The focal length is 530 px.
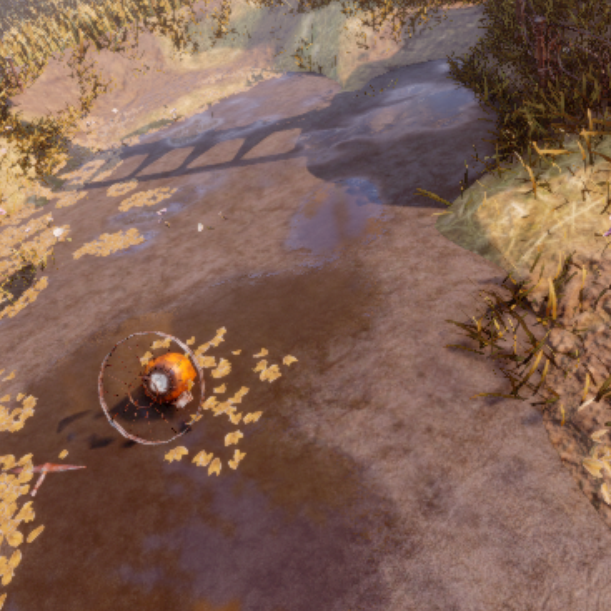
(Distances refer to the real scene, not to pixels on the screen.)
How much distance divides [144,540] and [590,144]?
214 inches

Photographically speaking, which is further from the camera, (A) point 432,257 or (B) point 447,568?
(A) point 432,257

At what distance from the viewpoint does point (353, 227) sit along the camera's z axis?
6843 mm

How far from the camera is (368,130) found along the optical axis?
9111mm

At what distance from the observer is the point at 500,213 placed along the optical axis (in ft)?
18.8

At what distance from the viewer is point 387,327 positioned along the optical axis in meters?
5.29

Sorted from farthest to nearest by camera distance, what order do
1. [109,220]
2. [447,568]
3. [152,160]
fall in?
[152,160]
[109,220]
[447,568]

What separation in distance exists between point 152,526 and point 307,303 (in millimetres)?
2593

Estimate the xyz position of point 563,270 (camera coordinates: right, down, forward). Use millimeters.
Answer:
(2387, -349, 4893)

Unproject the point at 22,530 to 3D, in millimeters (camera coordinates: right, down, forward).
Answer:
(-2357, 1828, 4770)

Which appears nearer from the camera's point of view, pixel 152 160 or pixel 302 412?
pixel 302 412

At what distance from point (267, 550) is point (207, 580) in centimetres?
45

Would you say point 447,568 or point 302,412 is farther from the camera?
point 302,412

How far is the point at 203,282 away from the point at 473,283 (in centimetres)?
343

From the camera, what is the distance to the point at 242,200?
27.6 feet

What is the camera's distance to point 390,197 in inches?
282

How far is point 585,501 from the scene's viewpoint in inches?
141

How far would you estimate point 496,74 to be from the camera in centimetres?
864

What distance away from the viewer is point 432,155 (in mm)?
7724

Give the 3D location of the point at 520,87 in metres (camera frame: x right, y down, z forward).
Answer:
(3.54, -3.61, 8.32)

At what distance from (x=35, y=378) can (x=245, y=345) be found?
2.60 metres

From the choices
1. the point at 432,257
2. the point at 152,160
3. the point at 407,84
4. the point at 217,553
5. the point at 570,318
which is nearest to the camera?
the point at 217,553

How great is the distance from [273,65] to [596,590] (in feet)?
46.0
